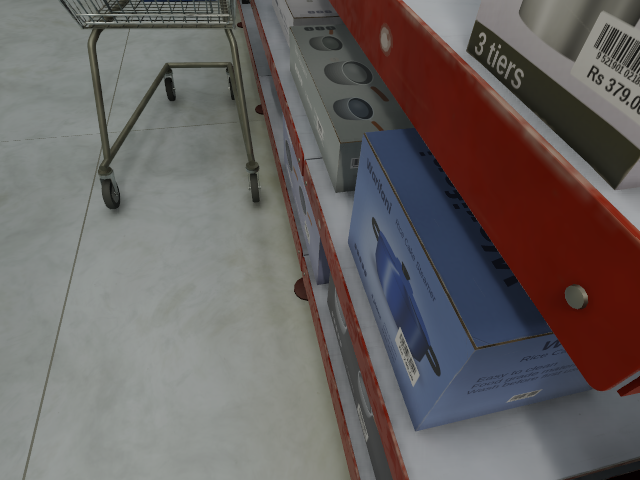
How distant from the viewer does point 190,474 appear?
0.82m

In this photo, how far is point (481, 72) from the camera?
0.744 ft

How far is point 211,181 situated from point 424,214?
1.17 m

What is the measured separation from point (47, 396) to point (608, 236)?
112.3 cm

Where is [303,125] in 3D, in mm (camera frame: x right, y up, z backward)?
(-37, 254, -875)

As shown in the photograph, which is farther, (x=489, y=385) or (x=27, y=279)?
(x=27, y=279)

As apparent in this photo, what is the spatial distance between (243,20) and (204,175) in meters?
1.09

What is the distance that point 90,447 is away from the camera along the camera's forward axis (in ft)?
2.77

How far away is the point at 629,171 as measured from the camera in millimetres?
153

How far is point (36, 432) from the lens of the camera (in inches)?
33.85

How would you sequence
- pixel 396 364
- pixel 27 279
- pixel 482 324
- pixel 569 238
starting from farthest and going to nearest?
1. pixel 27 279
2. pixel 396 364
3. pixel 482 324
4. pixel 569 238

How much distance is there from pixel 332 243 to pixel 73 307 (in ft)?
2.73

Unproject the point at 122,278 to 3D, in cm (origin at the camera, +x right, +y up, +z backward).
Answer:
(-57.0, -11.1, -113.8)

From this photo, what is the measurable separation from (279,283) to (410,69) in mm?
923

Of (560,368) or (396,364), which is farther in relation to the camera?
(396,364)

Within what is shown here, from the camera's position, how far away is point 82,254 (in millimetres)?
1190

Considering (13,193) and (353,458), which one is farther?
(13,193)

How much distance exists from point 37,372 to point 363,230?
2.958 ft

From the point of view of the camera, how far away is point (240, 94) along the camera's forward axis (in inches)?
48.95

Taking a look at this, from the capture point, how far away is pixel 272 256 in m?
1.22

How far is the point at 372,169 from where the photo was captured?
18.91 inches

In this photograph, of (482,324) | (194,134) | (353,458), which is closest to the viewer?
(482,324)

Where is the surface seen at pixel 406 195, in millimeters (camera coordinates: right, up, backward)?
(91, 47, -417)
